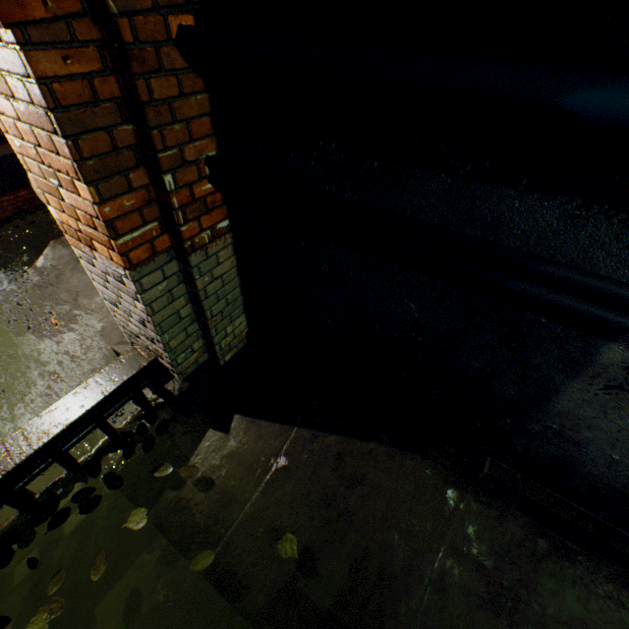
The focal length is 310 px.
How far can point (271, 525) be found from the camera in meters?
2.21

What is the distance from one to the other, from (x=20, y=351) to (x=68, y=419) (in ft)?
5.84

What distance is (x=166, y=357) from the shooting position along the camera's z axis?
2342 millimetres

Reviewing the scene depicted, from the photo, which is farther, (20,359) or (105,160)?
(20,359)

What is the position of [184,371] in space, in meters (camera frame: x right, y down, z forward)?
(-1.03, 0.46, 2.49)

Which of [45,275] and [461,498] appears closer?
[461,498]

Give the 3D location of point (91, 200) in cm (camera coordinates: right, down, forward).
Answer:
(-104, -53, 146)

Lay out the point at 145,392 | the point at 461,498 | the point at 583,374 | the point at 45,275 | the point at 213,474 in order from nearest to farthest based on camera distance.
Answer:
the point at 583,374, the point at 461,498, the point at 213,474, the point at 145,392, the point at 45,275

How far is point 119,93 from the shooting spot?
1355mm

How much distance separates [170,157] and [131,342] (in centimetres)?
178

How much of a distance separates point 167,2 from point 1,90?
81cm

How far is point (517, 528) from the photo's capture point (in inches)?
77.7

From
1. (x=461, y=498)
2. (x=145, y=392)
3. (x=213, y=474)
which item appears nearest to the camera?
(x=461, y=498)

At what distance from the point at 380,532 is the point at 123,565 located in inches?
69.7

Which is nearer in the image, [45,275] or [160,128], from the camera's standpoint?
[160,128]

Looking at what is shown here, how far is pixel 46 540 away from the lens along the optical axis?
2.23 meters

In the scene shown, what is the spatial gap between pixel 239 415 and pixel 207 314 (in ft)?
3.14

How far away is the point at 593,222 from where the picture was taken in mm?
1028

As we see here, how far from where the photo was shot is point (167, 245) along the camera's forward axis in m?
1.88

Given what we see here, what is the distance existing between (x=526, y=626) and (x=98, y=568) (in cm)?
256

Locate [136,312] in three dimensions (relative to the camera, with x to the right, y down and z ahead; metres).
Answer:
(-1.19, -0.02, 2.10)

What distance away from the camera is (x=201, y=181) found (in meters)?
1.71

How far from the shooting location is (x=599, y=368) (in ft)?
4.29
